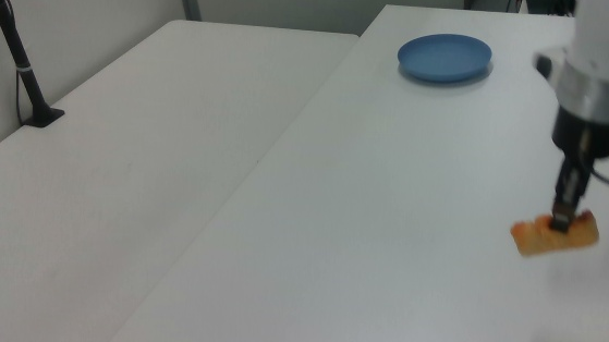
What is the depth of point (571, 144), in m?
0.722
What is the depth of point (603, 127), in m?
0.700
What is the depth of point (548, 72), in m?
0.734
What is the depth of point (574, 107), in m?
0.690
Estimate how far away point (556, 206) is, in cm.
76.1
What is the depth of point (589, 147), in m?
0.714
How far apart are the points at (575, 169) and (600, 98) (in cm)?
9.7
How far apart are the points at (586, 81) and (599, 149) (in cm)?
8.8
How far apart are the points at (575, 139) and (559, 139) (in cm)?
2.2
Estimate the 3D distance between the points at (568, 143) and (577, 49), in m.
0.108
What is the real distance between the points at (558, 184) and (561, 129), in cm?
8.2
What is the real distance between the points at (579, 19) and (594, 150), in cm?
14.6
